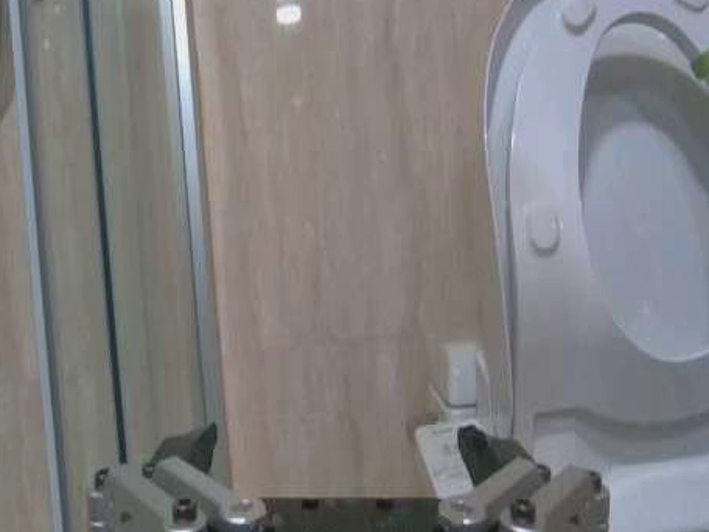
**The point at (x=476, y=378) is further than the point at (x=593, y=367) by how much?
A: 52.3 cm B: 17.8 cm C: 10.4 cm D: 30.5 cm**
B

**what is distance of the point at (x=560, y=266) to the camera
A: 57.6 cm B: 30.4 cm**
A

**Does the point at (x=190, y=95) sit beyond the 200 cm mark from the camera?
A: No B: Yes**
A

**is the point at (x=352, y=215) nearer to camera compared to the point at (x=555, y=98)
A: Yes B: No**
B

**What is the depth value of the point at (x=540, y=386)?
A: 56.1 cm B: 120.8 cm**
A

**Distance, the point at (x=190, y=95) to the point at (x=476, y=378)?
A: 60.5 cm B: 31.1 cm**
A

